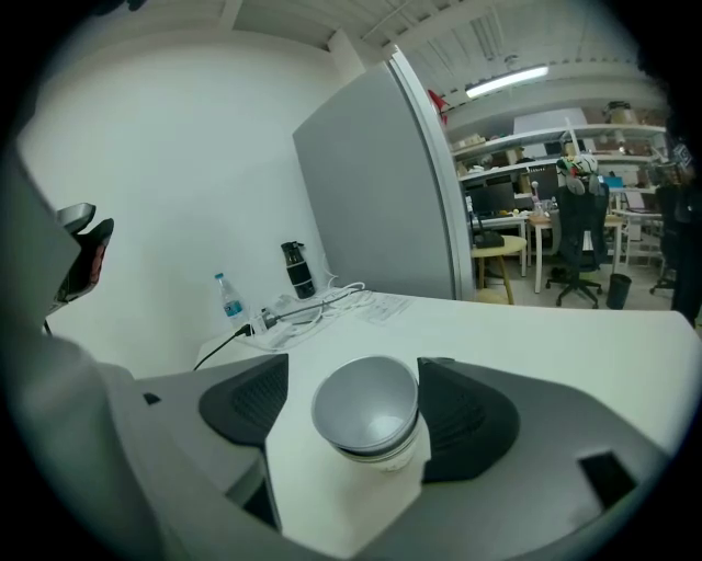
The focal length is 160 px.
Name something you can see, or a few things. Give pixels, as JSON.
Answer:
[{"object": "paper cup", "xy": [364, 404]}, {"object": "white table", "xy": [572, 351]}, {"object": "white cup", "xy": [381, 449]}]

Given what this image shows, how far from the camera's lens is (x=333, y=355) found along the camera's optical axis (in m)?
0.315

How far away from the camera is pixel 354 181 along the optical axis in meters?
0.520

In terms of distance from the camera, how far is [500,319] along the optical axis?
0.832 ft

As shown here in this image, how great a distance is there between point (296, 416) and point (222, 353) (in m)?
0.378

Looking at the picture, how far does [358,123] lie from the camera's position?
1.386 feet

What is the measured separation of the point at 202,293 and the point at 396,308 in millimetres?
692

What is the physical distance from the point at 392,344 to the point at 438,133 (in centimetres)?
51.2

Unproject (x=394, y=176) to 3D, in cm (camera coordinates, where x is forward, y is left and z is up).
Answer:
(43.8, -12.8, 29.5)

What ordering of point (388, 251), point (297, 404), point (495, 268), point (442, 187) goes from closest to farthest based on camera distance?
1. point (297, 404)
2. point (442, 187)
3. point (388, 251)
4. point (495, 268)

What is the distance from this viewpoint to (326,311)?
506 millimetres

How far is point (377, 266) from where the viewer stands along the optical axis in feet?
1.963

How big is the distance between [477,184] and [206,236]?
3.668 meters

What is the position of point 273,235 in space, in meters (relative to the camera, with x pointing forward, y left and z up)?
(0.678, 0.341, 0.183)

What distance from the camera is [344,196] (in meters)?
0.568

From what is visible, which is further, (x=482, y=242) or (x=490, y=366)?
(x=482, y=242)

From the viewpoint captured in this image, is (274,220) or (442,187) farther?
(274,220)

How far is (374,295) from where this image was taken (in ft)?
1.767
